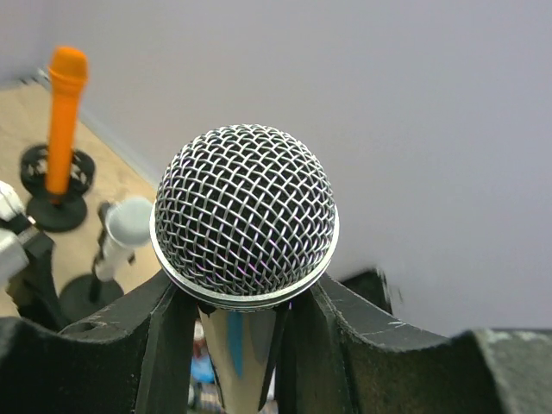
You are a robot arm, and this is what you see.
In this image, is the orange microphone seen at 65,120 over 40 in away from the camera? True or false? False
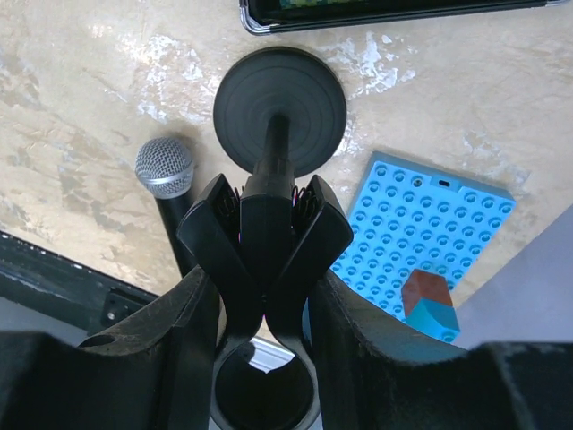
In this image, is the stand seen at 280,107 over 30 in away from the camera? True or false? False
